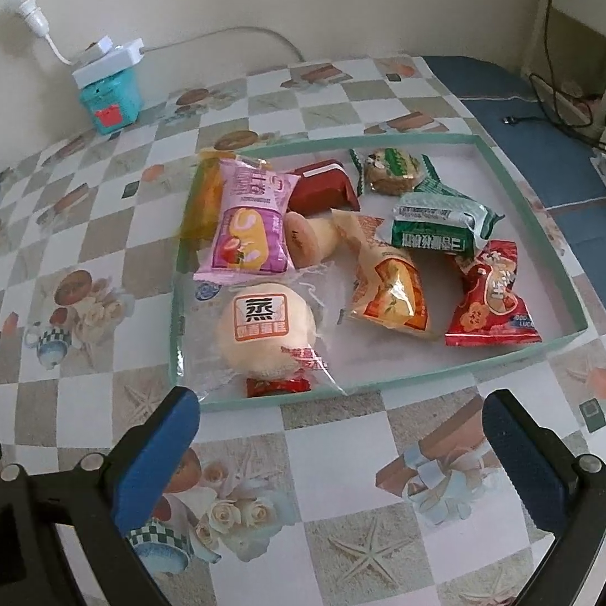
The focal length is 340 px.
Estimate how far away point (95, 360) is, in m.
0.227
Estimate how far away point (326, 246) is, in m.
0.242
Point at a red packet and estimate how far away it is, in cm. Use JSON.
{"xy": [490, 315], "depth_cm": 21.1}
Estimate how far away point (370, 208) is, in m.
0.296
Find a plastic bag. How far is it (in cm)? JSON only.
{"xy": [265, 330], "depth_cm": 17.2}
